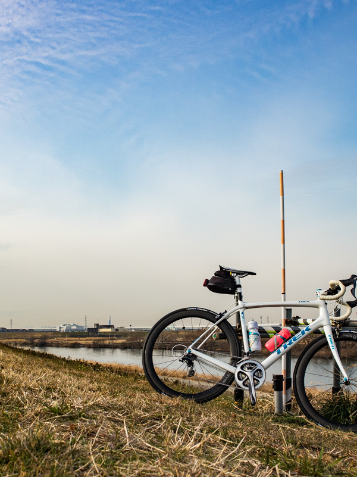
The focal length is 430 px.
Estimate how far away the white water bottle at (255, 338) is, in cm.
439.8
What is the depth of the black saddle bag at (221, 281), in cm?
450.8
